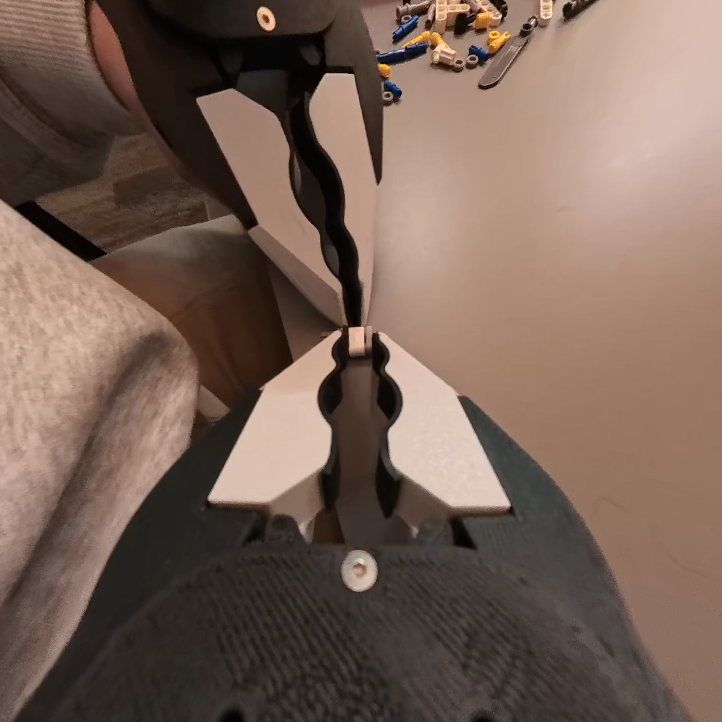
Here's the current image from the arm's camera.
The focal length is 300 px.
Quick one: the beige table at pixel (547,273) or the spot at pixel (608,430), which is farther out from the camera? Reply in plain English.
It's the beige table at pixel (547,273).
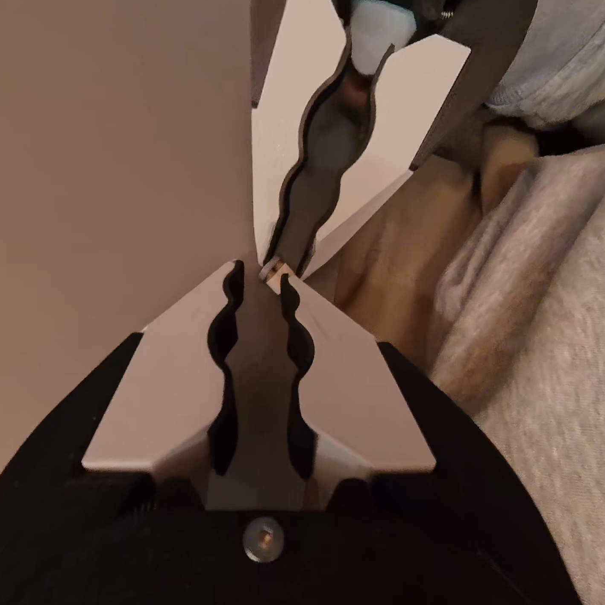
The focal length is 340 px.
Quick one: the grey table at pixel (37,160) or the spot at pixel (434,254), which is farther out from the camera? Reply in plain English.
It's the spot at pixel (434,254).
